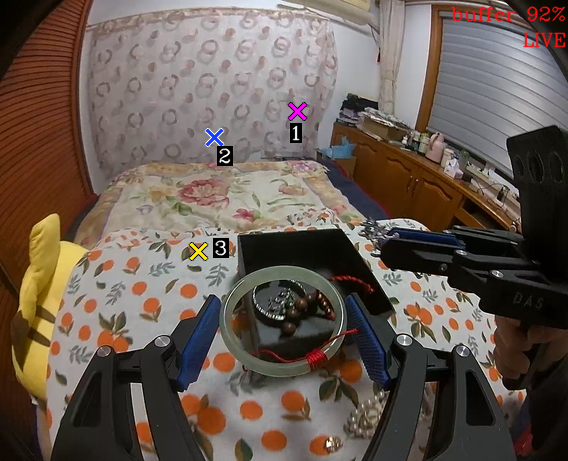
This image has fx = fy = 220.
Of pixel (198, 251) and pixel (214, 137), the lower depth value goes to pixel (198, 251).
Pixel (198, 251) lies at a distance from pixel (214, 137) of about 182.6 centimeters.
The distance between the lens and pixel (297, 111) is 181.6 centimeters.
